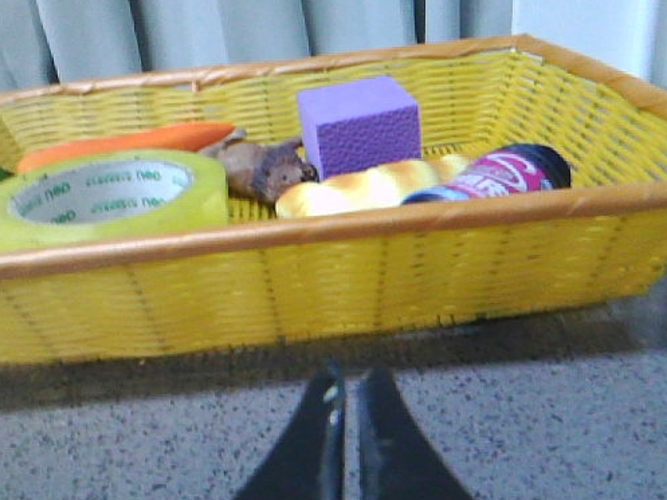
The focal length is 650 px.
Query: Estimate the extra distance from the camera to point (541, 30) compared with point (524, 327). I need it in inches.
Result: Approximately 13.1 inches
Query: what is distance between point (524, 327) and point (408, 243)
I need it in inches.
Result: Approximately 3.3 inches
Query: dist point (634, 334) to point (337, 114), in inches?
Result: Approximately 7.3 inches
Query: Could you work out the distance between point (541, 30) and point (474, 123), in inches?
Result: Approximately 8.3 inches
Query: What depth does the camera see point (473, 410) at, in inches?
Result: Approximately 9.2 inches
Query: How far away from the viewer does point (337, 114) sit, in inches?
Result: Approximately 14.1 inches
